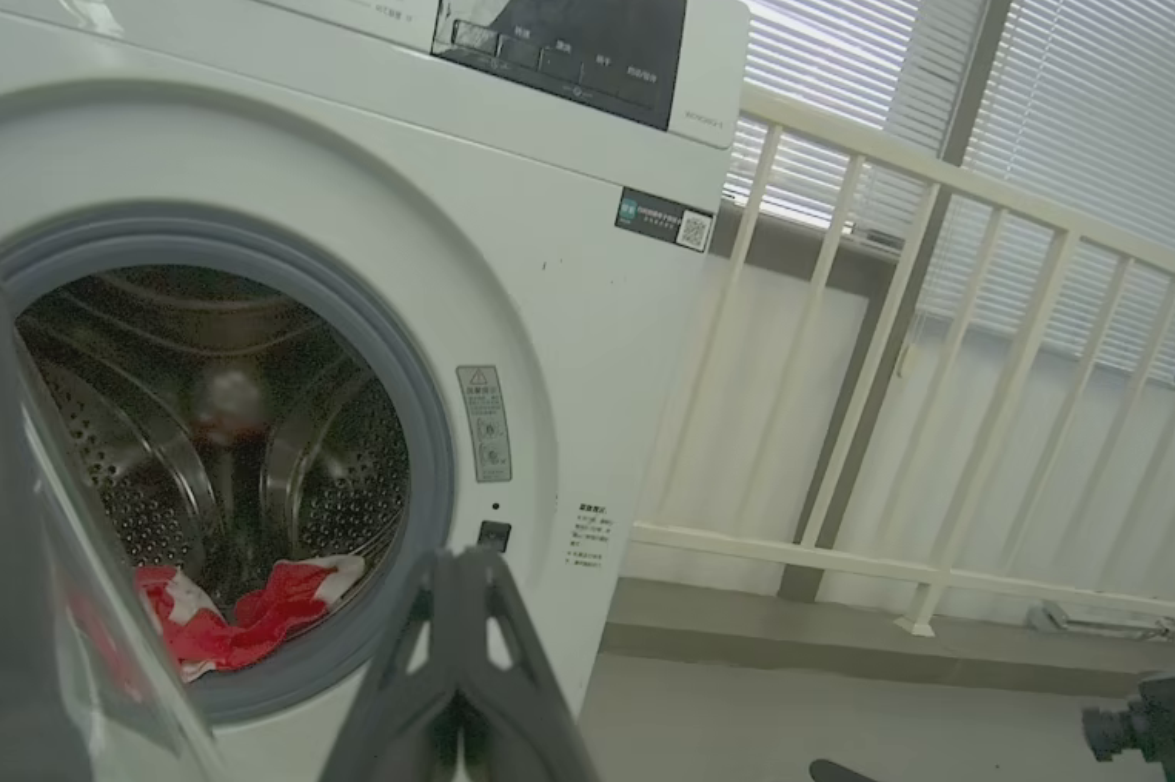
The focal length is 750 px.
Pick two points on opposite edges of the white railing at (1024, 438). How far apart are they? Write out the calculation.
Real size ~ 81.4 cm
Opposite edges: (976, 588), (1096, 219)
Size in the image = sqrt((1096 - 976)**2 + (588 - 219)**2) = 388 px
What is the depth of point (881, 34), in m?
1.392
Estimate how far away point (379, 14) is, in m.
0.393
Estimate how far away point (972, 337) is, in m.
1.568
